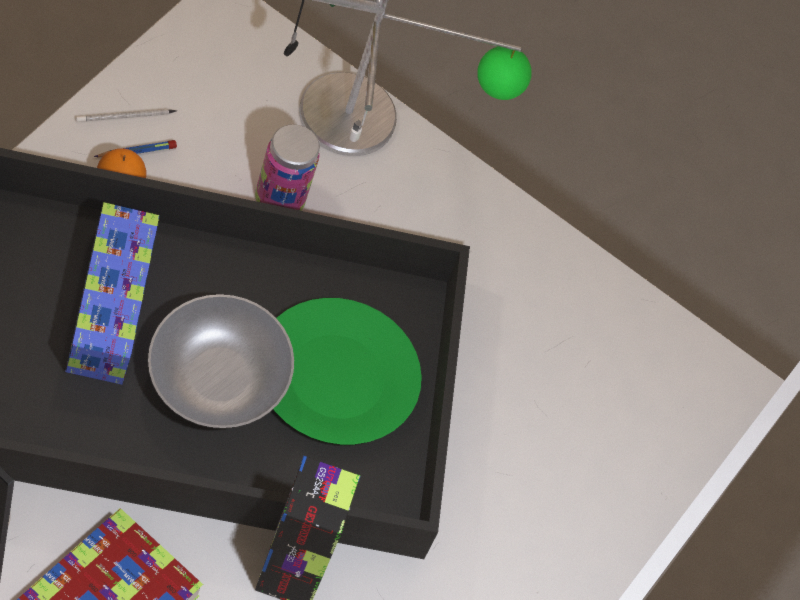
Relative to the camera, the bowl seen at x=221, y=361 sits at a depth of 2.71 meters.
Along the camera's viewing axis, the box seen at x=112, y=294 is 2.67 meters out.
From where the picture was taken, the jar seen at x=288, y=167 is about 2.77 meters away.
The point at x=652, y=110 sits 3.99 meters from the camera.
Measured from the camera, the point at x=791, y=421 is 3.71 meters away.
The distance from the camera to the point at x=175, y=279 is 2.78 meters.
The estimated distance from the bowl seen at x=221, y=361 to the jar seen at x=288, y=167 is 0.25 meters.
